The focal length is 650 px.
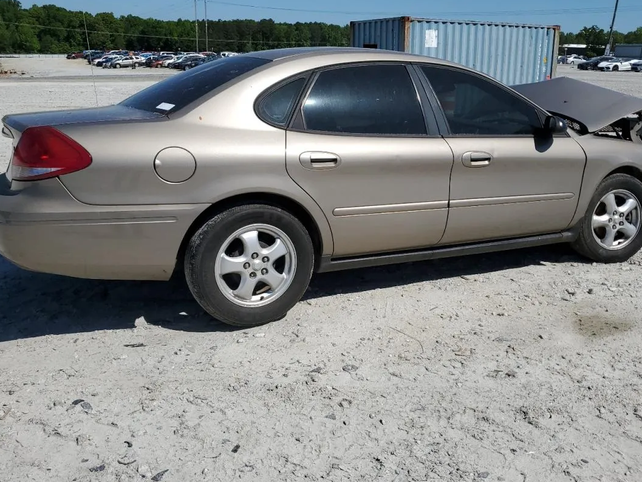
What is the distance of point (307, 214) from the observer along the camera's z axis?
4.03m

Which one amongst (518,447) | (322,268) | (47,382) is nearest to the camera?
(518,447)

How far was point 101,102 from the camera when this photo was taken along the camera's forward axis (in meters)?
22.4

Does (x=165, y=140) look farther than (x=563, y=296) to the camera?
No

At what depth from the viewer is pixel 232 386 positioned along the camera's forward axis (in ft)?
11.0

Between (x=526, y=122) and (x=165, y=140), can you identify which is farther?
(x=526, y=122)

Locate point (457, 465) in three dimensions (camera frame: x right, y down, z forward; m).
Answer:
(0.57, 0.94, 2.74)

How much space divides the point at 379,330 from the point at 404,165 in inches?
42.0

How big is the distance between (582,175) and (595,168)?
14cm

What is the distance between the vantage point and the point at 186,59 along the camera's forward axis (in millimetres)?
68101

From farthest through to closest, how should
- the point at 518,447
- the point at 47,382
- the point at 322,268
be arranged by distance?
the point at 322,268, the point at 47,382, the point at 518,447

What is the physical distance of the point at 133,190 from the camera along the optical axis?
3559 millimetres

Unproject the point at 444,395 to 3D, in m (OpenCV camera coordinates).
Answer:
(0.62, 0.78, 3.29)

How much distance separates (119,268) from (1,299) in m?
1.22

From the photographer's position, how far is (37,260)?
11.7 ft

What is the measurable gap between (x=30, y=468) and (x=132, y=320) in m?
1.52

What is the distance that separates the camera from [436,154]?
14.2 ft

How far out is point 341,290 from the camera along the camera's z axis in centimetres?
476

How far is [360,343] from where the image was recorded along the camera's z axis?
12.8ft

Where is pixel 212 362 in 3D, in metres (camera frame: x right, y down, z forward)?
(-0.59, 0.67, 3.62)

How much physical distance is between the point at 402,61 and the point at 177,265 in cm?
202

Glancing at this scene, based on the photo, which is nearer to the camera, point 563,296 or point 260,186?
point 260,186

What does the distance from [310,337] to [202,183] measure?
1.12 metres
